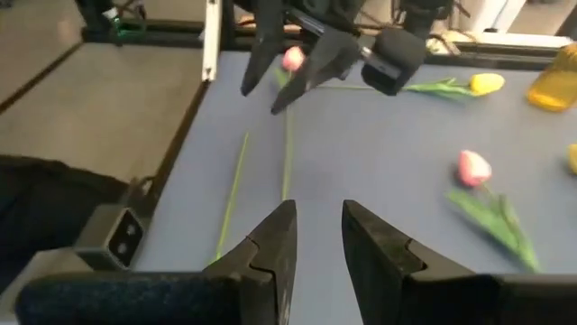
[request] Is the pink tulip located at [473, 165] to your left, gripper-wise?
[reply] No.
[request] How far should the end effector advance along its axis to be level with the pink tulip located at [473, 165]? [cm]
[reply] 22.4cm.
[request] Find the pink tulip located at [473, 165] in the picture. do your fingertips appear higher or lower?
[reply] Lower.
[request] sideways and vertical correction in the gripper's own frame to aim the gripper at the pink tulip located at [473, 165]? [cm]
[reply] Right 20.4cm and down 6.7cm.
